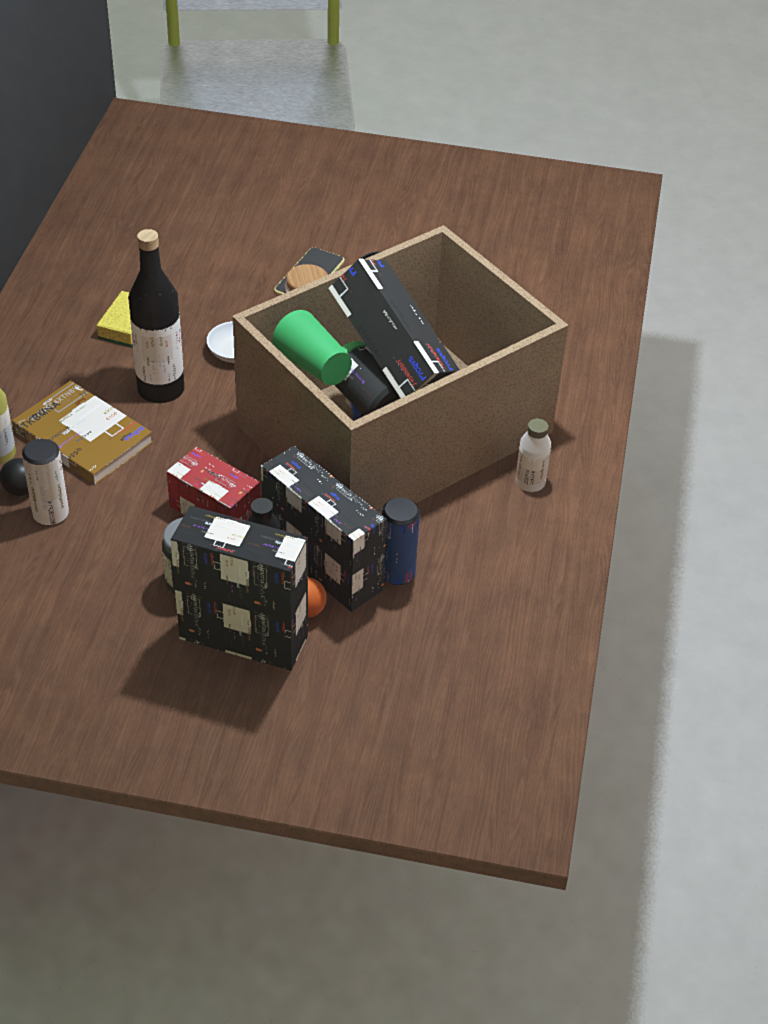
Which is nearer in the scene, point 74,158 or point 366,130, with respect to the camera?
point 74,158

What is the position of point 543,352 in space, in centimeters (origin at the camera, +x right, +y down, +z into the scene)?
(23.8, -23.8, 241.7)

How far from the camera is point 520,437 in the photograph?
2523mm

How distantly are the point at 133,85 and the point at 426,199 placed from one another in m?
1.875

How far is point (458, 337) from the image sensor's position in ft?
8.720

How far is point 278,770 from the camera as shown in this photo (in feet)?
6.917

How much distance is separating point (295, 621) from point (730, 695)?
1.272 m

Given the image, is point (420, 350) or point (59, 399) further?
point (59, 399)

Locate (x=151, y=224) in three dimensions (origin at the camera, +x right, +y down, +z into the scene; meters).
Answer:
(-0.419, -0.518, 2.916)

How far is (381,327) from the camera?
2.352 metres

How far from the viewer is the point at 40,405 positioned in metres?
2.543

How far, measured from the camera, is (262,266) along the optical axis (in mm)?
2842

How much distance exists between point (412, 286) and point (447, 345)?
0.142m

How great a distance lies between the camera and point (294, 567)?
2.090 meters

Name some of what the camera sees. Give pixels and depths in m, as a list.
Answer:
- can [401, 540]: 2.264 m
- cup [311, 347]: 2.360 m

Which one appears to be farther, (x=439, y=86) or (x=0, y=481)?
(x=439, y=86)

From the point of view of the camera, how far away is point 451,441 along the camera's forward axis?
2410 mm

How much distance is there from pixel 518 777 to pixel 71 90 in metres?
1.580
